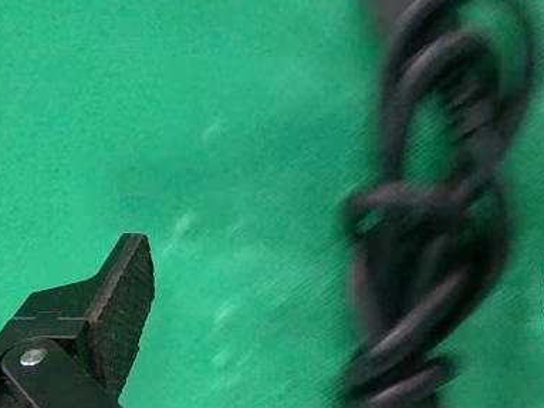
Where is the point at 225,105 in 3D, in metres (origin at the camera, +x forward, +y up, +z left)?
(0.190, 0.030, 0.014)

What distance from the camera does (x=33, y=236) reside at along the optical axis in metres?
0.20

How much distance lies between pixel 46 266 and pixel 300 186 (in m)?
0.09

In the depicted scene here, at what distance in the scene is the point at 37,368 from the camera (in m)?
0.10

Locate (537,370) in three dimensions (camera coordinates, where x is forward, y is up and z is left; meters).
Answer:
(0.181, -0.051, -0.081)

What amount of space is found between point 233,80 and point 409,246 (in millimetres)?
74

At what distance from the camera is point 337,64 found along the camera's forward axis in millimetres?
183

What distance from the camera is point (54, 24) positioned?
199 millimetres

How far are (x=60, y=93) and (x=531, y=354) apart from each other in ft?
0.55

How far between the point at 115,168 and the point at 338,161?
69mm

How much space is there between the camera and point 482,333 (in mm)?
184

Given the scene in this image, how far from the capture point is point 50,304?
4.98 inches

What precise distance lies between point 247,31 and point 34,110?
72 mm

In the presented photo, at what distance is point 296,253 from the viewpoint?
0.19m

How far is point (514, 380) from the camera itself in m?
0.18

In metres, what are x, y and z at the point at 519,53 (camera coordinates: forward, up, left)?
(0.174, 0.043, -0.071)

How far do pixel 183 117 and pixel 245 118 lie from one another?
0.062 feet

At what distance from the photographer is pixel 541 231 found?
0.585 feet
